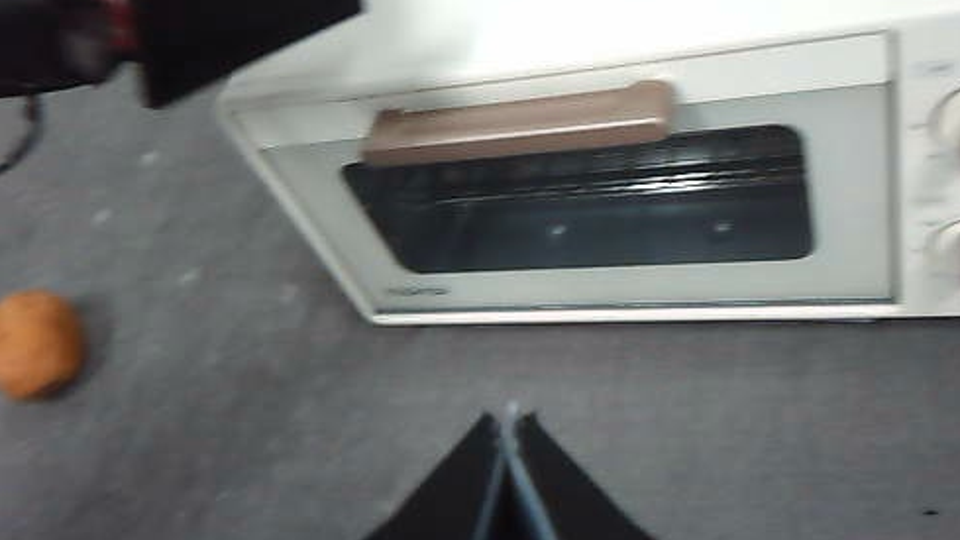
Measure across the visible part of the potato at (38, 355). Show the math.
Real size ≈ 7.3 cm
Opposite edges: (4, 299), (60, 389)
Size in the image = √((60 − 4)² + (389 − 299)²) = 106 px
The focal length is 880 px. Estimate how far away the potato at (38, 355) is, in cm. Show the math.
Depth = focal length × real size / size in the image = 880 × 7.3 / 106 = 60.6 cm
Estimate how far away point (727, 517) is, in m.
0.424
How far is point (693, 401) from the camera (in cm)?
47.0
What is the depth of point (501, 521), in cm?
11.4
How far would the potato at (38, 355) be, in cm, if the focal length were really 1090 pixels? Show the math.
Depth = focal length × real size / size in the image = 1090 × 7.3 / 106 = 75.1 cm
